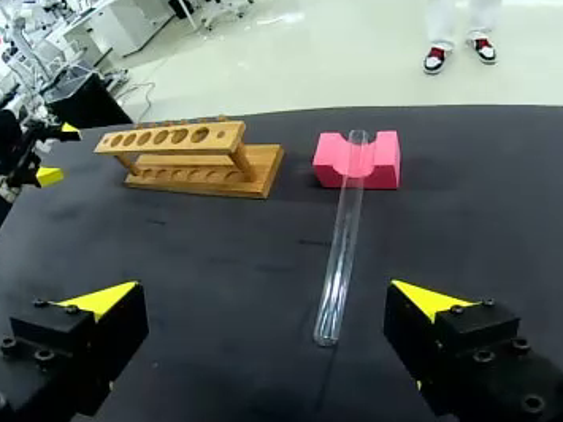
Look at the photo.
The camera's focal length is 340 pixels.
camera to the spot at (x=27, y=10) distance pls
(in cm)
172.6
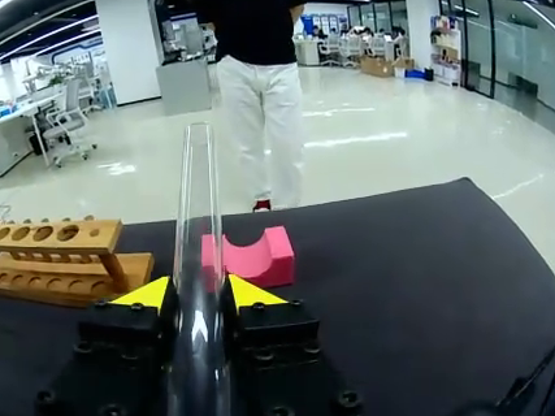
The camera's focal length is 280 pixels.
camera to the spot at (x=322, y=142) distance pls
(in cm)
244.0
